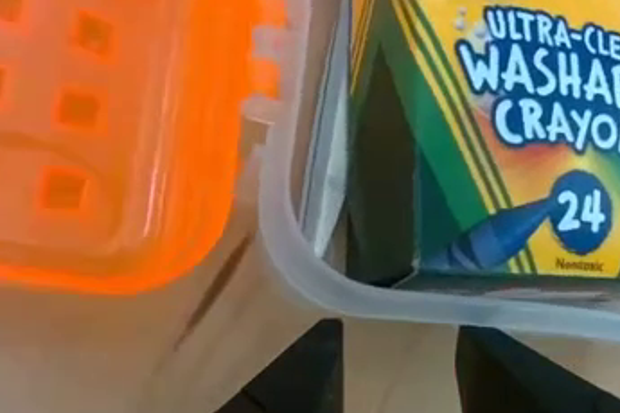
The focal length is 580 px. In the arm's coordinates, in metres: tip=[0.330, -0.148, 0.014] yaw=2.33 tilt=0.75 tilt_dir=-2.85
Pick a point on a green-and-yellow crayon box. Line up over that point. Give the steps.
Green-and-yellow crayon box: at (523, 182)
Spot straight below the gripper: (355, 363)
Offset right in the picture ≈ 0.018 m
Offset up in the picture ≈ 0.030 m
Picture right, in the arm's axes = (cos(yaw), sin(yaw)) = (cos(2.33), sin(2.33)) = (-0.688, 0.725)
Picture up, in the arm's axes = (-sin(yaw), cos(yaw)) = (-0.725, -0.688)
Move = offset right · picture right + offset up · picture up = 0.018 · (-0.688, 0.725) + 0.030 · (-0.725, -0.688) = (-0.034, -0.008) m
New position = tip + move = (0.330, -0.148) + (-0.034, -0.008) = (0.296, -0.156) m
Length of the move = √((-0.034)² + (-0.008)²) = 0.035 m
Lined up before the move (within 0.02 m)? 0.035 ≥ 0.02, so no
